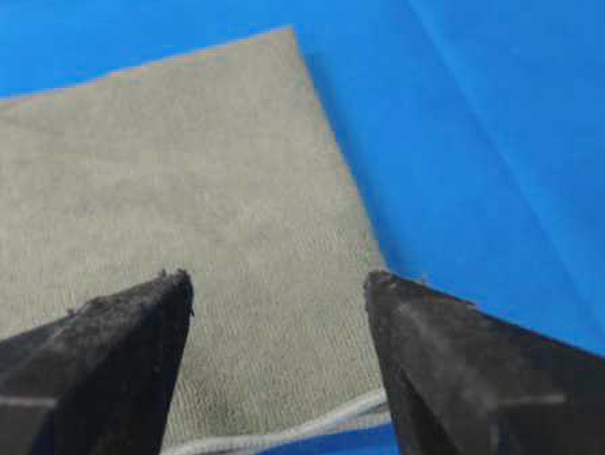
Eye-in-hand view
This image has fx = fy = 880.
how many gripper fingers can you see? two
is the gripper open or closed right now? it's open
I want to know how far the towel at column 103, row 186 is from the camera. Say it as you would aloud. Forty-four centimetres.
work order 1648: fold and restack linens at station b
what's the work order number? 1648
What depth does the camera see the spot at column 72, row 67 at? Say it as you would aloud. Fifty-one centimetres.
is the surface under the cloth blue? yes, the surface under it is blue.
